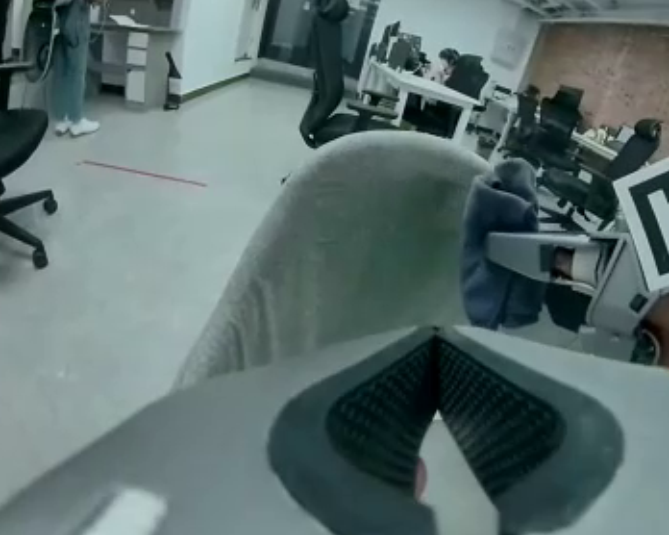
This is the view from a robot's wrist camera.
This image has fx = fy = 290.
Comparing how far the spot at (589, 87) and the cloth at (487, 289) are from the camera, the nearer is the cloth at (487, 289).
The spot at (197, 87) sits 272.5 cm from the camera.
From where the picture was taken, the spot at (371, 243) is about 30.8 cm away.
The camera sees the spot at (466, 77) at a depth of 207.8 cm.
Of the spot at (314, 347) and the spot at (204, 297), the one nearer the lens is the spot at (314, 347).
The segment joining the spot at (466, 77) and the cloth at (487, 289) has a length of 273.3 cm.
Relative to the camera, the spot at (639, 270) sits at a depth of 9.6 cm.
